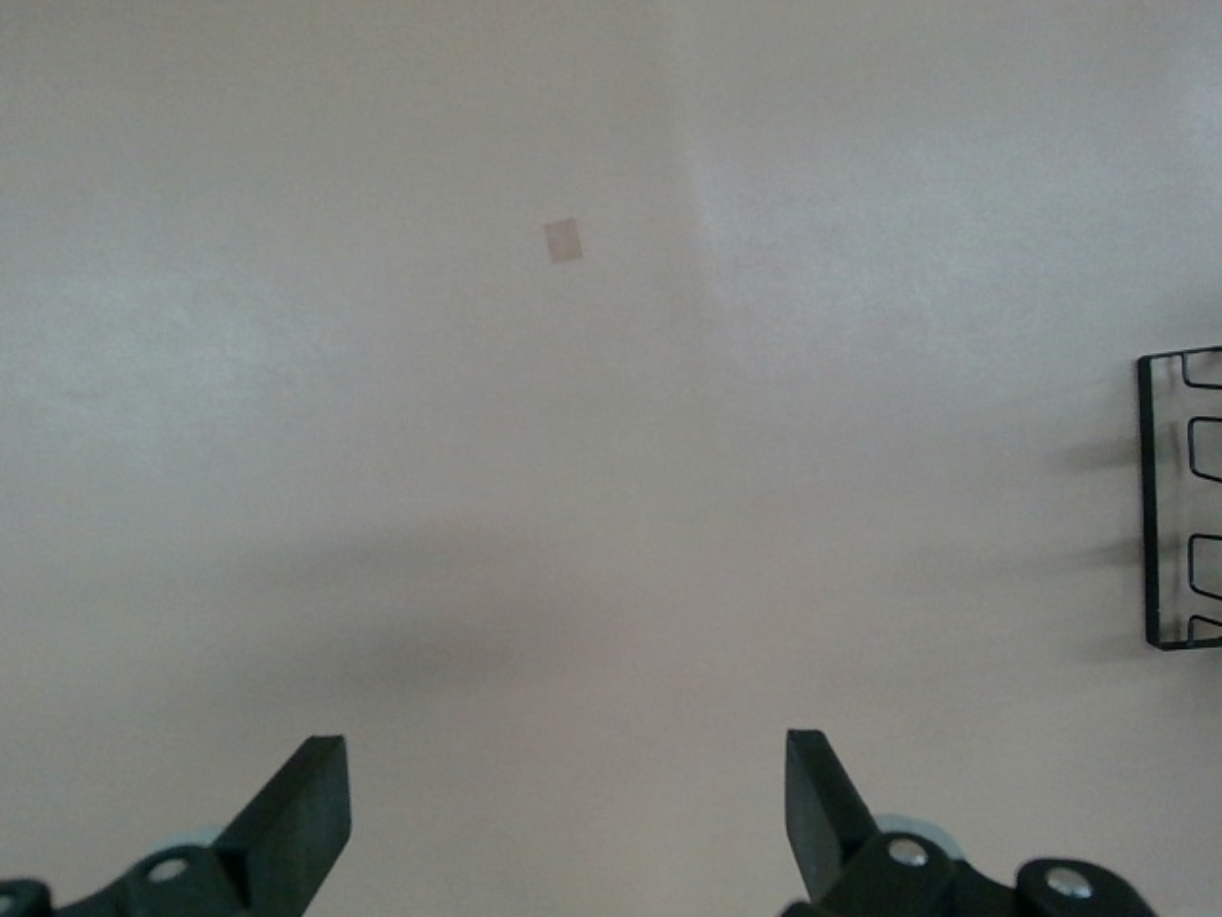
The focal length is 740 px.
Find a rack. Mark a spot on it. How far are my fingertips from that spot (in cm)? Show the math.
Where the fingertips would meet: at (570, 746), depth: about 16.4 cm
Rack: at (1180, 497), depth: about 55.8 cm
Ahead = object depth - fingertip depth = 55.8 - 16.4 = 39.4 cm
Right of the fingertips: about 43.9 cm
Down from the fingertips: about -3.9 cm
Straight-line distance = sqrt(ahead^2 + right^2 + down^2) = sqrt(39.4^2 + 43.9^2 + (-3.9)^2) = 59.1 cm
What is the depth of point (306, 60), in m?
0.538
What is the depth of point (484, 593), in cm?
58.0
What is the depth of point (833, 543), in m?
0.569
